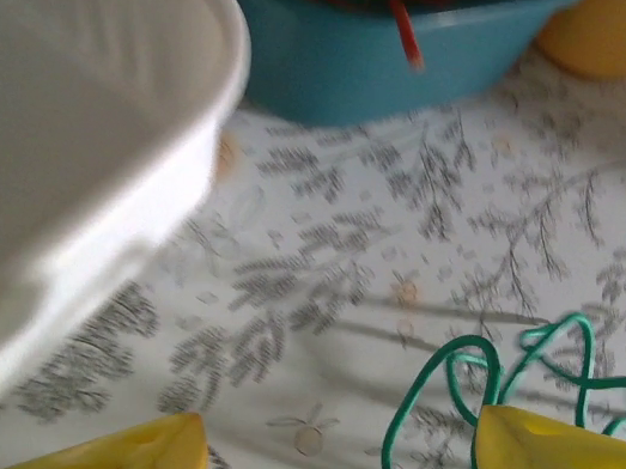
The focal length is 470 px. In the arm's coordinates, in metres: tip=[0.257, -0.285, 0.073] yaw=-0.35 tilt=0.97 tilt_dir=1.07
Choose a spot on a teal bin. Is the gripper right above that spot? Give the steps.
Teal bin: pixel (329, 65)
Going straight down, the gripper lands at: (302, 462)
Error right in the picture: about 0.000 m
Error up in the picture: about 0.118 m
Picture right, in the arm's axes = (cos(yaw), sin(yaw)) = (cos(-0.35), sin(-0.35)) = (0.939, -0.343)
Picture up, in the arm's axes = (-sin(yaw), cos(yaw)) = (0.343, 0.939)
Move = error right * picture right + error up * picture up = 0.000 * (0.939, -0.343) + 0.118 * (0.343, 0.939) = (0.040, 0.111) m
Goal = tip + move = (0.257, -0.285) + (0.040, 0.111) = (0.297, -0.174) m
Distance to move = sqrt(0.040^2 + 0.111^2) = 0.118 m
Lined up (within 0.02 m)? 0.118 >= 0.02, so no
